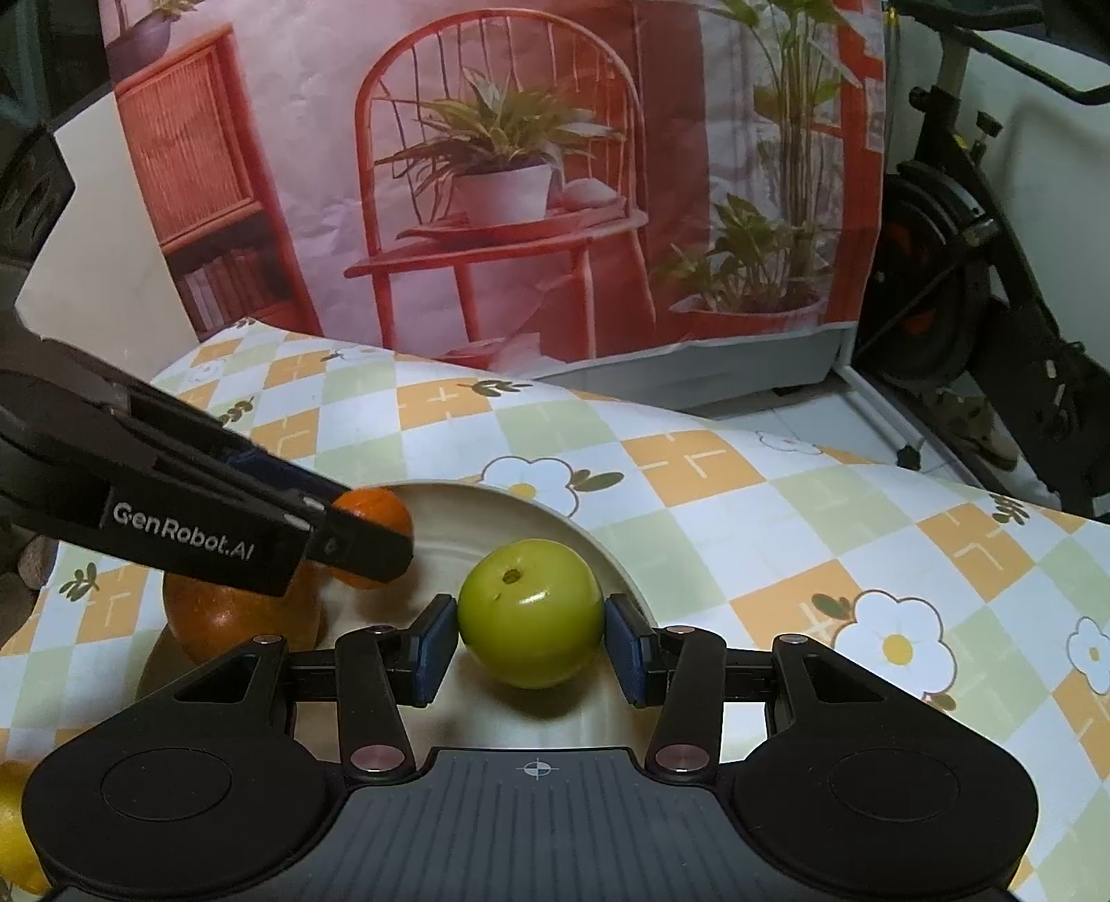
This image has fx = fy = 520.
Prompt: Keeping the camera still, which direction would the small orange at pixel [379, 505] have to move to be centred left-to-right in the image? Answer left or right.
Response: right

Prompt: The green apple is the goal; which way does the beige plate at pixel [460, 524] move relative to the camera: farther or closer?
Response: closer

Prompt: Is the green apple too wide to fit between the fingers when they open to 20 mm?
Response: yes

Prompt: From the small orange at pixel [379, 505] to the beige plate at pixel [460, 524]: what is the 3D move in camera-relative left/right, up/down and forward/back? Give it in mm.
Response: 27 mm to the right, 9 mm down, 25 mm forward

